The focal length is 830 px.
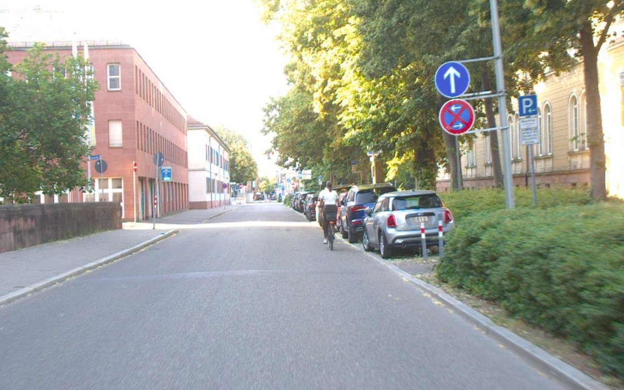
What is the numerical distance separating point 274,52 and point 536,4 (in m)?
27.0

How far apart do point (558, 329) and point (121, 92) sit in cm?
4016

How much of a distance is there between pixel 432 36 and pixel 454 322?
16.0m

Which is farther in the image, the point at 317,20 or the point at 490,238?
the point at 317,20

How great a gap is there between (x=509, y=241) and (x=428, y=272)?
4.36 meters

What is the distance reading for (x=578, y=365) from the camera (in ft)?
23.1

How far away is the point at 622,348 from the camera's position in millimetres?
6756

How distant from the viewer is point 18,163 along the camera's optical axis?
29620 mm

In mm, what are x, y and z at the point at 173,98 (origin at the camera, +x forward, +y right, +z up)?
(68040, -11462, 7602)

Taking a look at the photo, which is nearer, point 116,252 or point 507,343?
point 507,343

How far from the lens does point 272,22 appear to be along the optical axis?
40.2m

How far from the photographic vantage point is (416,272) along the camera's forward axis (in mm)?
15328

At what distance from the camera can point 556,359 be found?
733 centimetres

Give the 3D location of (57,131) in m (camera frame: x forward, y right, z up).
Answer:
(25.84, -8.02, 1.91)

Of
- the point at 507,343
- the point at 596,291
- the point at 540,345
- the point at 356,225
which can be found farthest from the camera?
the point at 356,225

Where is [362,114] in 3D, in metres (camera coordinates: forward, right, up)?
(36.98, 2.26, 3.43)

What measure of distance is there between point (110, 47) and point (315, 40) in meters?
16.8

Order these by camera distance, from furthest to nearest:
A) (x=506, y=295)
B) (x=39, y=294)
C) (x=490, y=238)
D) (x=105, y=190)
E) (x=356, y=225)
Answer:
1. (x=105, y=190)
2. (x=356, y=225)
3. (x=39, y=294)
4. (x=490, y=238)
5. (x=506, y=295)

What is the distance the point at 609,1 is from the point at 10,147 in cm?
1847

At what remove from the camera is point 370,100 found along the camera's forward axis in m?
35.2

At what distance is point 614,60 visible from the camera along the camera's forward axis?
44.7m

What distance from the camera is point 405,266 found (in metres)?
16.5

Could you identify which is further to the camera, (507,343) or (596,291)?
(507,343)
